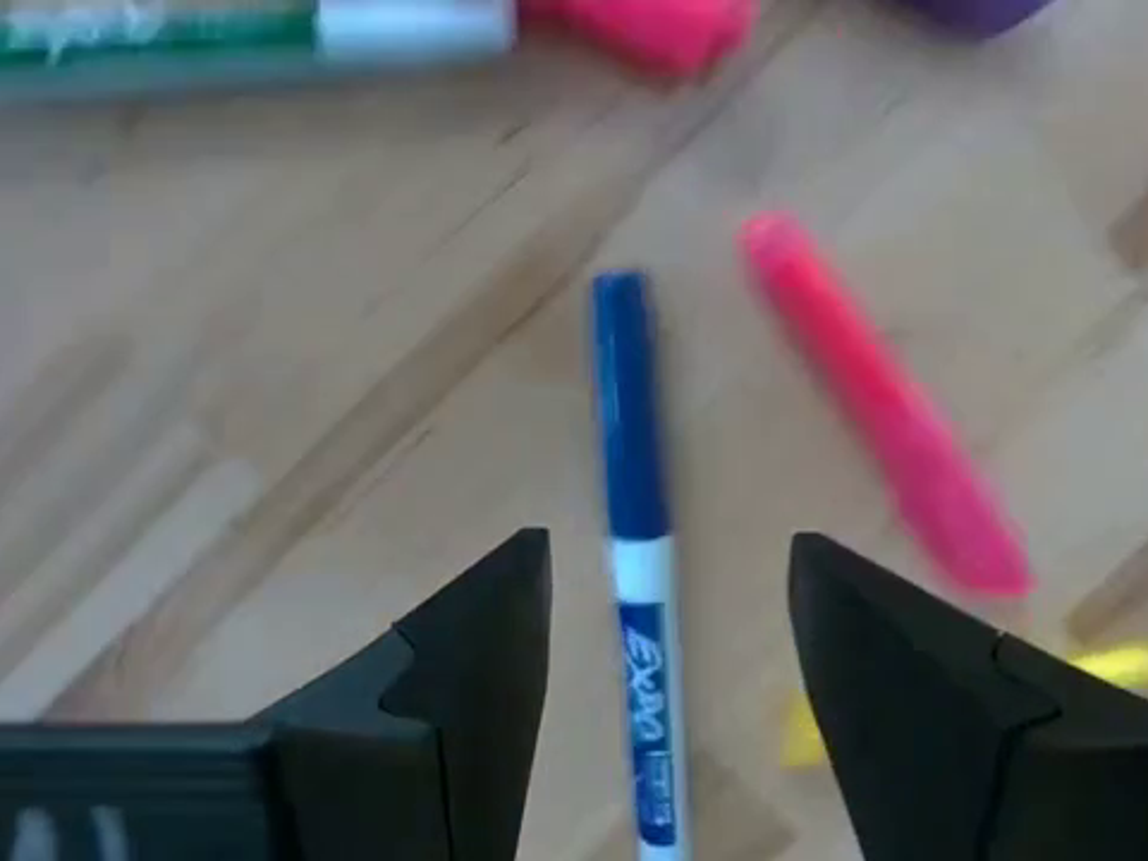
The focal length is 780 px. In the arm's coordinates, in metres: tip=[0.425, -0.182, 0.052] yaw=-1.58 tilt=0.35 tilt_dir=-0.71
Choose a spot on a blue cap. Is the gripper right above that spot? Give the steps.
Blue cap: pixel (630, 527)
Spot straight below the gripper: (635, 533)
Error right in the picture ≈ 0.000 m
Error up in the picture ≈ 0.001 m
Picture right, in the arm's axes = (cos(yaw), sin(yaw)) = (cos(-1.58), sin(-1.58)) = (-0.009, -1.000)
Picture up, in the arm's axes = (-sin(yaw), cos(yaw)) = (1.000, -0.009)
Move = error right × picture right + error up × picture up = 0.000 × (-0.009, -1.000) + 0.001 × (1.000, -0.009) = (0.001, 0.000) m
New position = tip + move = (0.425, -0.182) + (0.001, 0.000) = (0.426, -0.182) m
Length of the move = √(0.001² + 0.000²) = 0.001 m
Lined up (within 0.02 m)? 0.001 < 0.02, so yes
